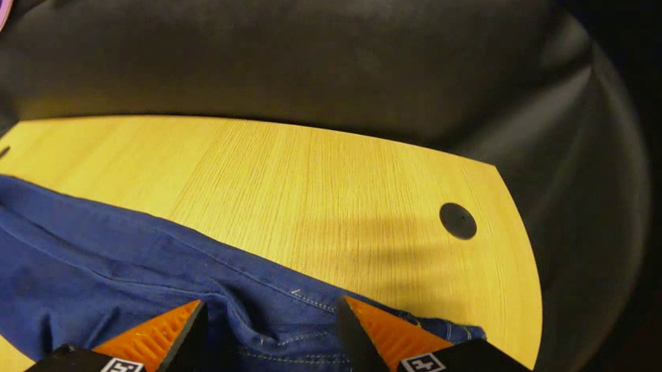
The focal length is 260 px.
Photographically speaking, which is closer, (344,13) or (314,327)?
(314,327)

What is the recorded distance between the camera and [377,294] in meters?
0.191

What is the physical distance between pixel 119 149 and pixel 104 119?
13.4 centimetres

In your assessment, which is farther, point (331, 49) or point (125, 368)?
point (331, 49)

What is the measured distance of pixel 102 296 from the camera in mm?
121

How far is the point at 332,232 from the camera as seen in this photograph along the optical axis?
0.755ft

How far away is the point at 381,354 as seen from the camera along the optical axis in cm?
8.4

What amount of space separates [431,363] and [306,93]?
0.337 metres

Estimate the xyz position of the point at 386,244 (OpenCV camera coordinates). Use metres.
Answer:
(0.054, 0.061, 0.231)

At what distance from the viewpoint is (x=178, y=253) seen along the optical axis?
0.174 meters

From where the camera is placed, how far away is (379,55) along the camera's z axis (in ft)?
0.909

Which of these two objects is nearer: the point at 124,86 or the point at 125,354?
the point at 125,354

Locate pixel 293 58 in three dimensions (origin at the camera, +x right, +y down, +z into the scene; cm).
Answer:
(-3.7, -18.0, 27.7)

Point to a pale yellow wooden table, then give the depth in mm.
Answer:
(271, 170), 276 mm

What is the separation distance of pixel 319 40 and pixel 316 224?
23.9cm

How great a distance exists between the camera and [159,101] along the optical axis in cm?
30.2

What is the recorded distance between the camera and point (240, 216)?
223mm

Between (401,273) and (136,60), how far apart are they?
1.443 ft
